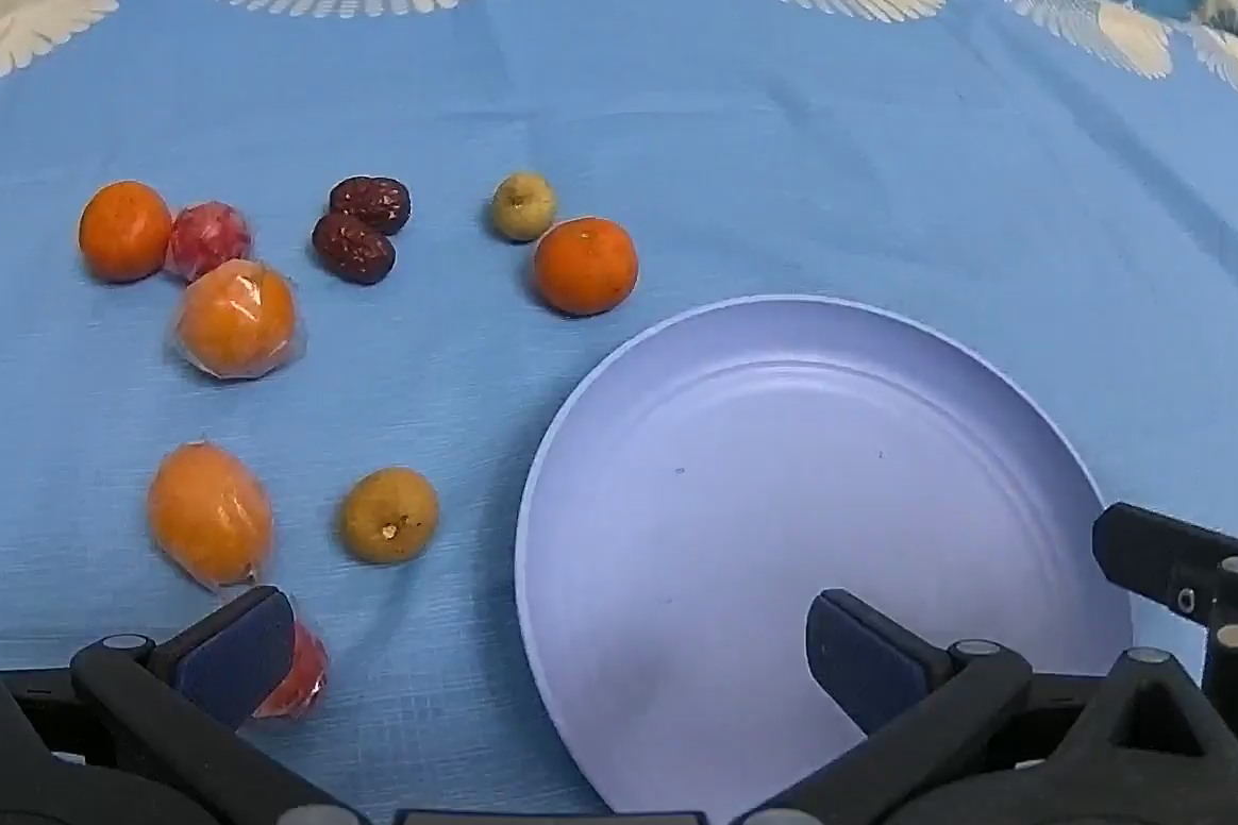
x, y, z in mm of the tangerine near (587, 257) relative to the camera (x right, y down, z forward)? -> (11, -51, 273)
